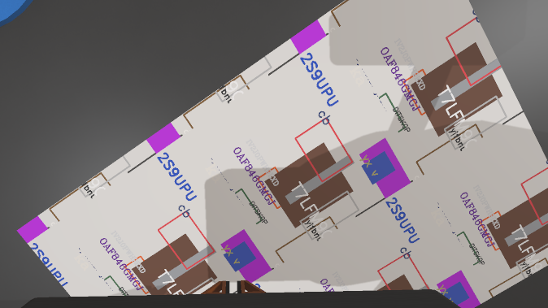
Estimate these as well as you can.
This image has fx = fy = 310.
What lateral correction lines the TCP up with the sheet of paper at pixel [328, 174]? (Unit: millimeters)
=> The sideways correction needed to align the end effector with the sheet of paper at pixel [328, 174] is 59 mm to the right.
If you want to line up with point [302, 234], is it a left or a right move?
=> In the photo, point [302, 234] is found to the right of the gripper.
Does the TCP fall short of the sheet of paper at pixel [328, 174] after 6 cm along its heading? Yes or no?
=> no
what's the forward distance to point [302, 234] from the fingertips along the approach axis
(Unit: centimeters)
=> Looking down the gripper's axis, the fingertips are behind point [302, 234] by 4.4 cm.
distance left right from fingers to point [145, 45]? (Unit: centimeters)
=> The side-to-side move that centers the gripper on point [145, 45] is 5.0 cm to the left.
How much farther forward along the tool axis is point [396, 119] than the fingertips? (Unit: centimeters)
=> Measured along the approach axis, the fingertips are short of point [396, 119] by 4.4 cm.
